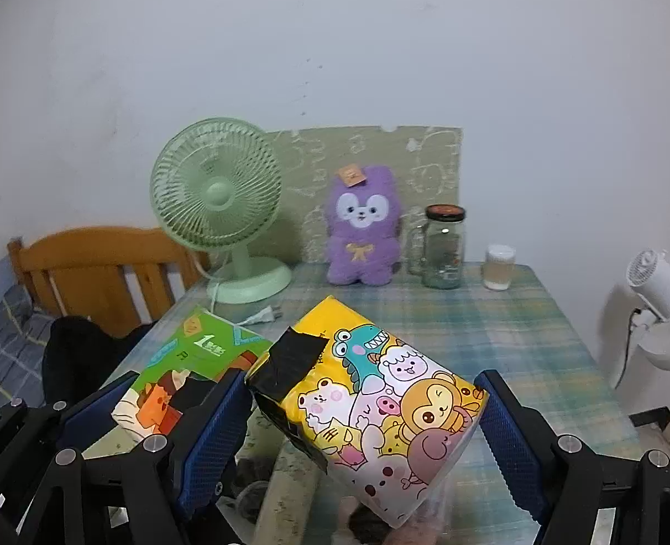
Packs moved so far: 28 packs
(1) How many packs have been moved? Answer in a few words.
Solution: 28 packs
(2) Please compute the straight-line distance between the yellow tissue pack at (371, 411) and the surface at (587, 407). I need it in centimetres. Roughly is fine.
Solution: 37 centimetres
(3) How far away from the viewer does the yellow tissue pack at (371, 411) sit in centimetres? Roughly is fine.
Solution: 9 centimetres
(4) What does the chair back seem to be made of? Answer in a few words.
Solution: Light brown wood
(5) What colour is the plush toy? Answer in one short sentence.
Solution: The plush toy is purple.
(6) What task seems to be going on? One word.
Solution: Grasping
